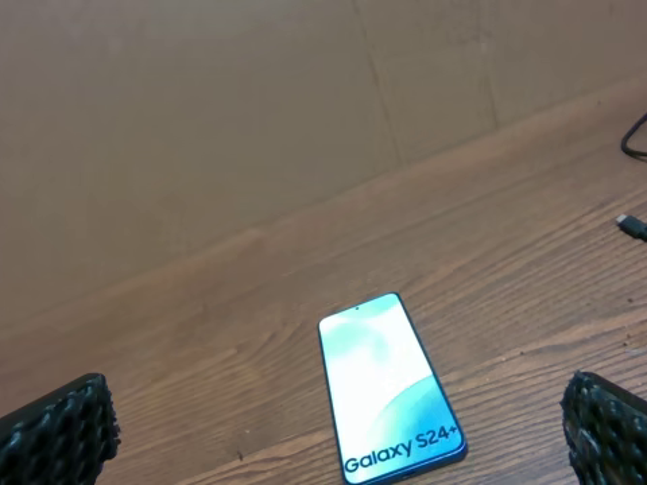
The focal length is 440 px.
[request] In the left-right direction, how far is the phone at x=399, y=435 from the fingers? Reply in plain English.
[reply] 4.6 cm to the right to line up with the phone.
[request] how far till the fingertips are even with the phone
Tell me briefly.
[reply] 11.4 cm from the fingertips.
[request] Looking at the wrist feed, should the fingers be moved up or down to point at the phone? Tell me briefly.
[reply] Down, in its own frame.
